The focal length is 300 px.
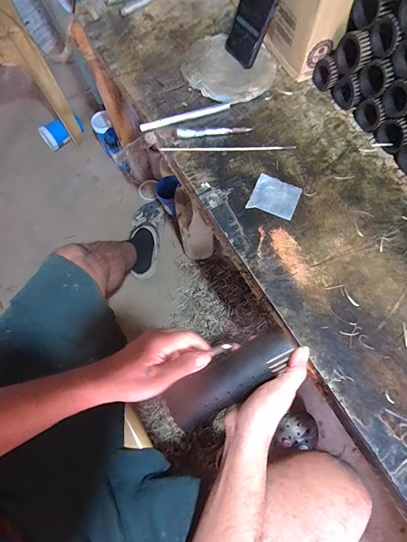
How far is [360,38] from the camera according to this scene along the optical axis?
0.46 metres

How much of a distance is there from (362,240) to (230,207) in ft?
0.67

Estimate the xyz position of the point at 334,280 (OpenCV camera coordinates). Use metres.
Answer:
(0.185, 0.013, 0.422)

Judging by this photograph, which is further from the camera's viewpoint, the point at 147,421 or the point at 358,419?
the point at 147,421

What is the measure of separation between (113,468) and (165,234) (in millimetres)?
711

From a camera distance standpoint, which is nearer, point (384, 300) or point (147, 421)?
point (384, 300)

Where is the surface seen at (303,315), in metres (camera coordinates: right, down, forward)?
(0.136, 0.061, 0.404)

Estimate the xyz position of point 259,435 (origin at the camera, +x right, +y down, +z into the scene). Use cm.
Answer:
(6.2, 18.1, 32.8)

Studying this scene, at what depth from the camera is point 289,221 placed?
45.6 cm

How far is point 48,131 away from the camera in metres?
1.08

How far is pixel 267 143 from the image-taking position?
50.3 centimetres

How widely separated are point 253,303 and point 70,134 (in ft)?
3.06

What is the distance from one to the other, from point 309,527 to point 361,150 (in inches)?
21.07

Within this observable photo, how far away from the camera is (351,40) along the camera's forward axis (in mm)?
465

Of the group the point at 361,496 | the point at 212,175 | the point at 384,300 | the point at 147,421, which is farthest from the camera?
the point at 147,421

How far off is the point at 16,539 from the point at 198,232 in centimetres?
66.3

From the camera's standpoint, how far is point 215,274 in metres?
0.96

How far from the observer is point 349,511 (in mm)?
336

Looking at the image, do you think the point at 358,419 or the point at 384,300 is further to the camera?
the point at 384,300

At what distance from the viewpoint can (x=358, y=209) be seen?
18.29 inches

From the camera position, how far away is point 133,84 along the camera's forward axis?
0.56 metres

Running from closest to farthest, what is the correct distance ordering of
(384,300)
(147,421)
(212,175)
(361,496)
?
(361,496), (384,300), (212,175), (147,421)

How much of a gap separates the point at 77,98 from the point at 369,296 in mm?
1367
